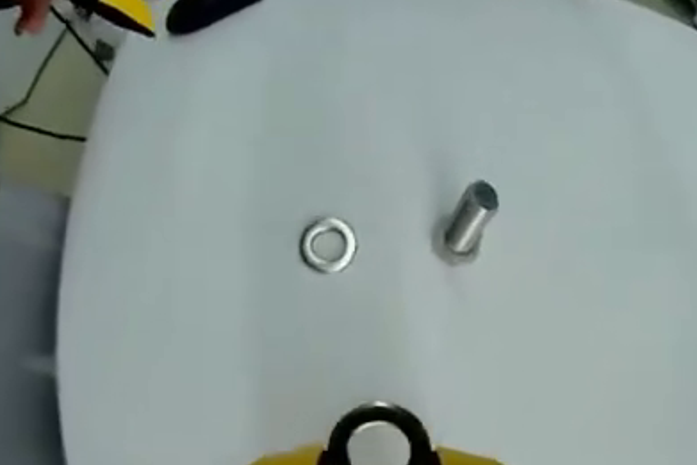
> If the small washer at x=328, y=266 and the computer mouse swapped places, which one would move leftward in the picture, the computer mouse or the small washer at x=328, y=266?
the small washer
> Suppose the image were accidentally flipped horizontally. Would the small washer at x=328, y=266 then show up to the left or right of the computer mouse?
left
